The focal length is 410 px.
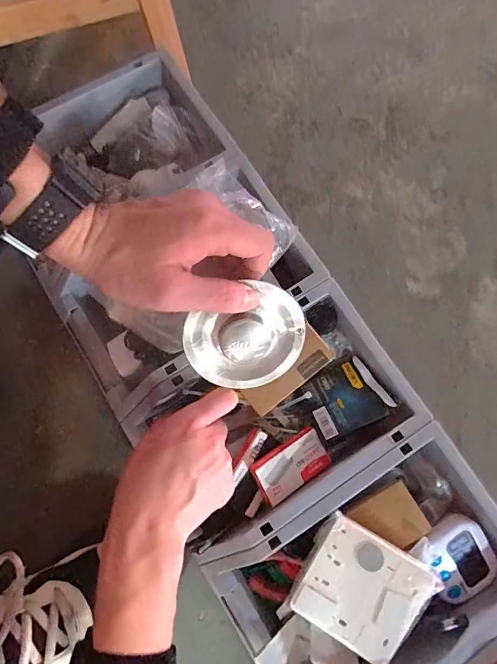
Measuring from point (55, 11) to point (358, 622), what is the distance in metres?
0.62

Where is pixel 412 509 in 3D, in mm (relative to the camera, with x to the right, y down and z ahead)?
(143, 154, 358)

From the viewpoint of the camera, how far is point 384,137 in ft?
1.83

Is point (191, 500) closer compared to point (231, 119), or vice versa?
point (191, 500)

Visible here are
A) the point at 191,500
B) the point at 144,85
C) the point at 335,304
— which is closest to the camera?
the point at 191,500

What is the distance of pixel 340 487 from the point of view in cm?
34.6

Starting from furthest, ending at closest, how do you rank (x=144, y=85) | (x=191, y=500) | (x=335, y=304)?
(x=144, y=85) > (x=335, y=304) > (x=191, y=500)

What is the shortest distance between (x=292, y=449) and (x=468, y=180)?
44.1 centimetres

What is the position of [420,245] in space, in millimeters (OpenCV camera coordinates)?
(220, -110, 525)

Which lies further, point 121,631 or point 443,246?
point 443,246

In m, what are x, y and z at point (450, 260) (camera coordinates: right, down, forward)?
(0.256, -0.090, 0.522)

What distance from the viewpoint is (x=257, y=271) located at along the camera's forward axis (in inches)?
10.74

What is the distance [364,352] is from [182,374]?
17.2 centimetres

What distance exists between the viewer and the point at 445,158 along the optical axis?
1.835ft

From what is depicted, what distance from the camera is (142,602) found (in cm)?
27.2

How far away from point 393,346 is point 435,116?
13.24 inches

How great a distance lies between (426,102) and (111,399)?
56.9 centimetres

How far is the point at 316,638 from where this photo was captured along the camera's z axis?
0.38 metres

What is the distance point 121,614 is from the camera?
0.867 feet

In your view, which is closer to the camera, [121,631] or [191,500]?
[121,631]

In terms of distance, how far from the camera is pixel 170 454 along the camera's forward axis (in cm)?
31.6

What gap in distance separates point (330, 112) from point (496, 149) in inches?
9.26

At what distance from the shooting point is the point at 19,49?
578 millimetres
